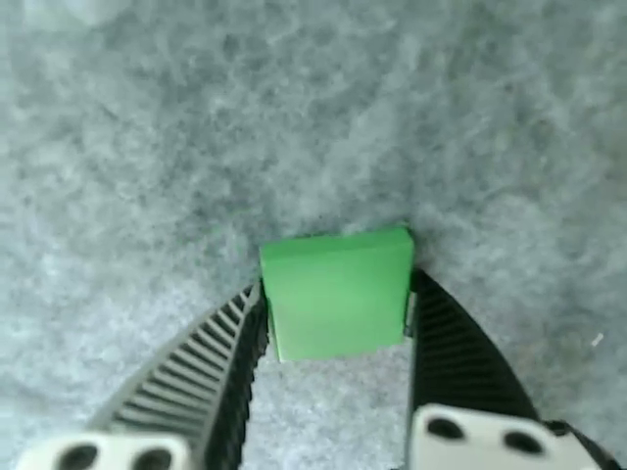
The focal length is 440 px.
What's the camera's distance to the grey worktop @ (148, 117)? Report lengths in m. Digits only. 0.09
Would you say point (622, 264) sits under 0.054 m away from the camera? Yes or no? no
Let me know the depth of the green square @ (338, 295). Report lengths in m. Digits only. 0.11
